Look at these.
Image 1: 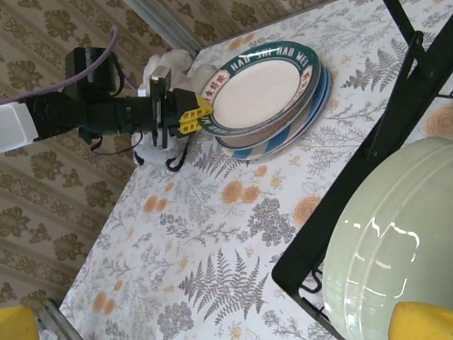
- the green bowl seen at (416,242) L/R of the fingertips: Right.
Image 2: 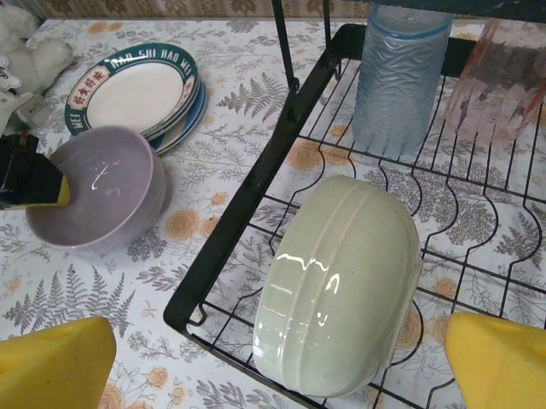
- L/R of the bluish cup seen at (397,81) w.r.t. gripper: Right.
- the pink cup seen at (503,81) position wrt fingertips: Right: 20.7 centimeters, up: 4.7 centimeters and forward: 24.5 centimeters.
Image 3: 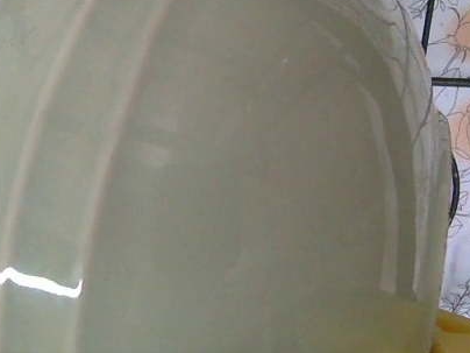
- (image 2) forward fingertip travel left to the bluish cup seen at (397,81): 24.1 centimeters.
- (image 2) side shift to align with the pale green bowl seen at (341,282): Right: 3.4 centimeters.
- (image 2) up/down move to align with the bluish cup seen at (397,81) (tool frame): Up: 4.6 centimeters.
